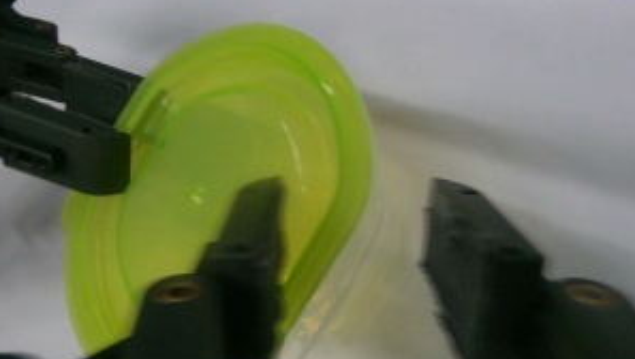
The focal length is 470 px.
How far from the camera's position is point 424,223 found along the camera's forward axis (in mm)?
160

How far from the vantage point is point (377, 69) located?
0.20 metres

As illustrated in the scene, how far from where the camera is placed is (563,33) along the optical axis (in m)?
0.17

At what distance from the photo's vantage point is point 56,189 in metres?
0.28

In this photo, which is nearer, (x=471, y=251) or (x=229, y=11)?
(x=471, y=251)

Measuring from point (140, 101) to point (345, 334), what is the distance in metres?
0.10

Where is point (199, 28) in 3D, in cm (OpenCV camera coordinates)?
(-7.1, -9.1, 28.3)

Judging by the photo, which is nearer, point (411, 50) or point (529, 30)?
point (529, 30)

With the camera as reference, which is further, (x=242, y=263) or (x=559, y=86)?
(x=559, y=86)

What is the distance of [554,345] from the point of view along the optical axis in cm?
6.6

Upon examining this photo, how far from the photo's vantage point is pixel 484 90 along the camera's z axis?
174mm

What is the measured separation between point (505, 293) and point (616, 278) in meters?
0.07

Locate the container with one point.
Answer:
(221, 186)

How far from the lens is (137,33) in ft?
1.03

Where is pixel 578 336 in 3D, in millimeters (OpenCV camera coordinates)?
(35, 21, 62)

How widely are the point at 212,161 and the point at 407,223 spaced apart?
0.234 ft

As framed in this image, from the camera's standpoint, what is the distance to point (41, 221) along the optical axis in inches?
10.52

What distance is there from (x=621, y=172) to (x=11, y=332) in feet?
0.91
